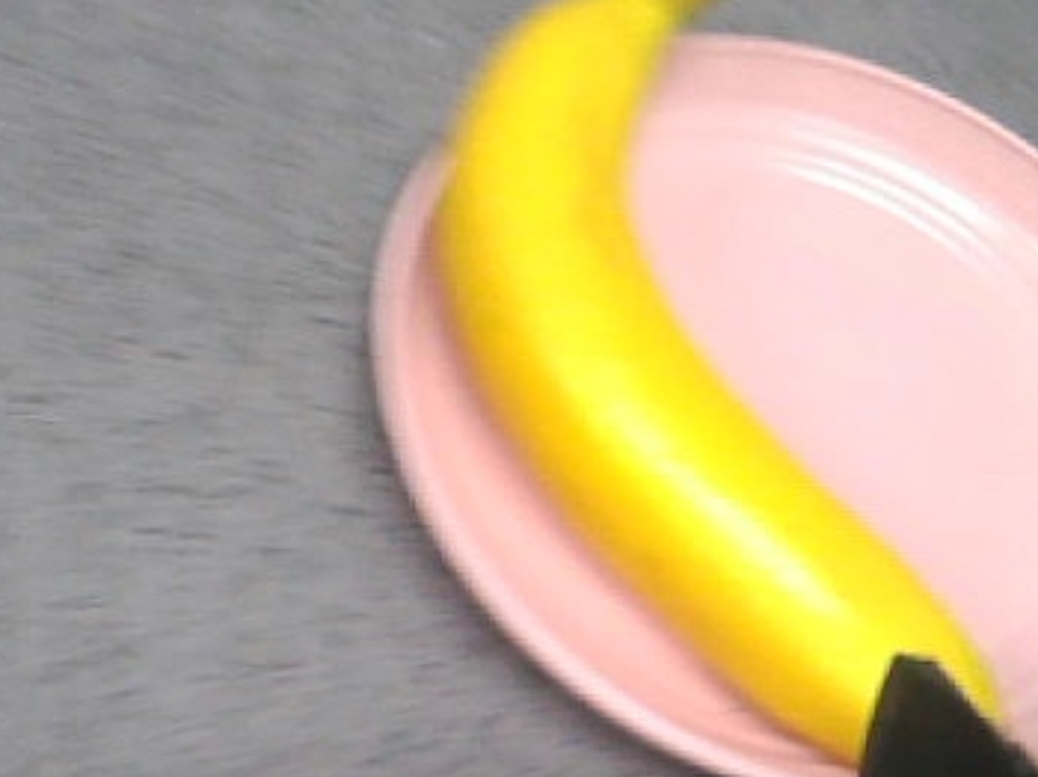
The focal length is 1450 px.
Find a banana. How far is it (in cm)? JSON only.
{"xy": [650, 455], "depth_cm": 27.8}
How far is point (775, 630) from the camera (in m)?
0.273
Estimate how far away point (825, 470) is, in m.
0.332
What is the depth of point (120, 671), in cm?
28.1
